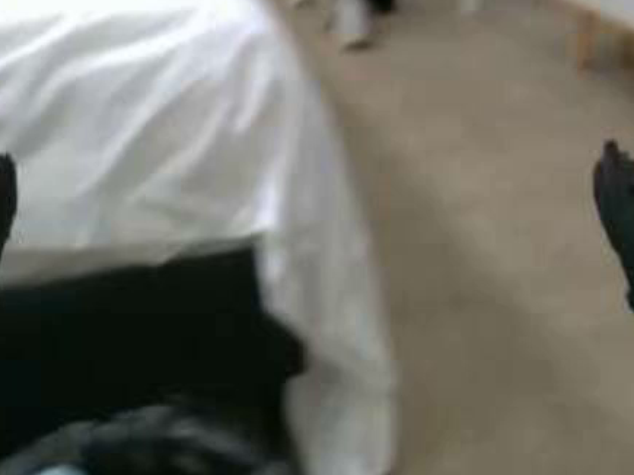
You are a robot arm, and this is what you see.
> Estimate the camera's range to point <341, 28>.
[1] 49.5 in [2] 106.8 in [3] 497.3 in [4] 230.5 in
[2]
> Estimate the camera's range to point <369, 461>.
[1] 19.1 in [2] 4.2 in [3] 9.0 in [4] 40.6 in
[4]
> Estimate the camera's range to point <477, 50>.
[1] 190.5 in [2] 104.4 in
[2]
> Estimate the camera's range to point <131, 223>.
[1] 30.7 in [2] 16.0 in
[1]
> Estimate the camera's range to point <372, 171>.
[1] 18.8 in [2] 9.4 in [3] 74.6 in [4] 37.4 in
[3]
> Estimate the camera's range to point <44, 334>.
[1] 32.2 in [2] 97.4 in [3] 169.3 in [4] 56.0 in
[1]
